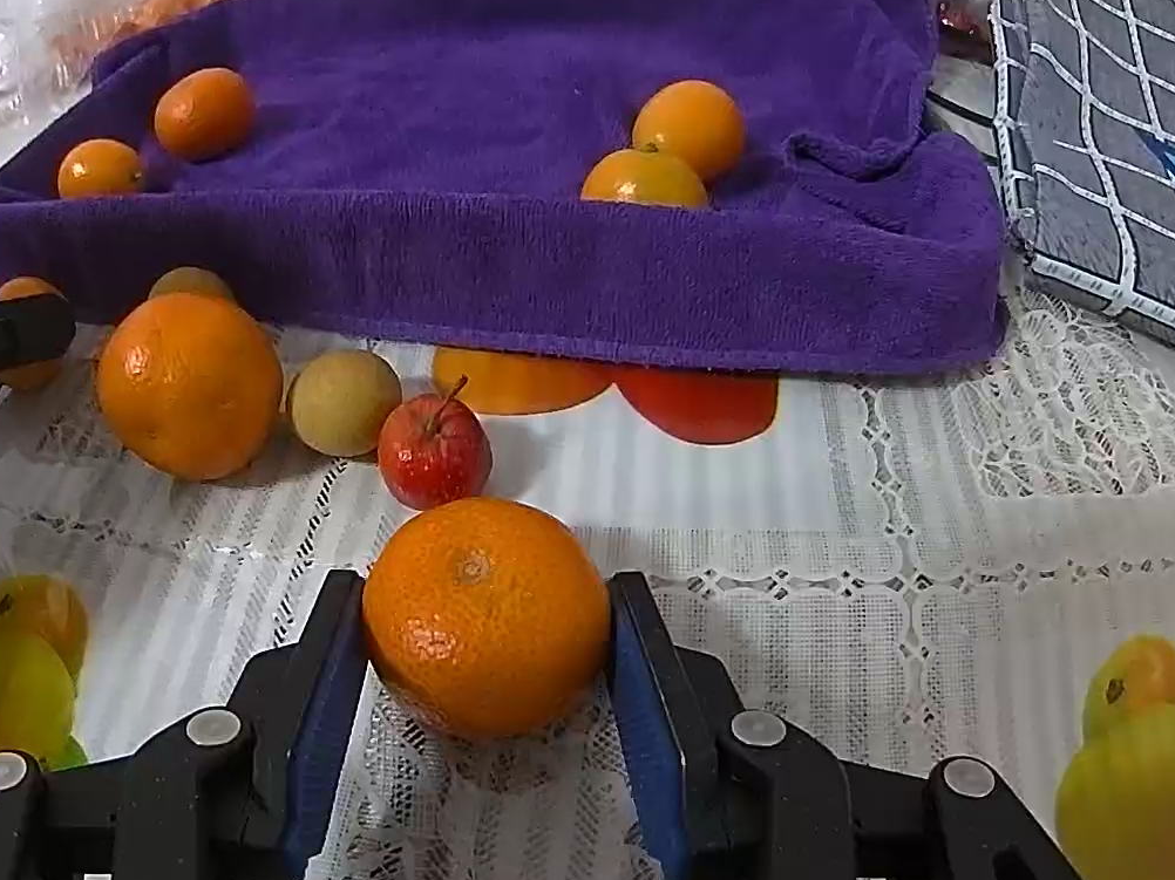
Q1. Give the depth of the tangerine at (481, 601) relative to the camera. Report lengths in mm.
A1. 101 millimeters

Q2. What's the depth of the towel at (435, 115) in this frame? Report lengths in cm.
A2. 25.9 centimeters

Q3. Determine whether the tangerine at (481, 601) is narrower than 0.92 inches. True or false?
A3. false

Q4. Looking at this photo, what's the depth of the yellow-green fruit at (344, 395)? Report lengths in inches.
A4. 5.9 inches

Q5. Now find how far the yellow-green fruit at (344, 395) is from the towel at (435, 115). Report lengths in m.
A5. 0.153 meters

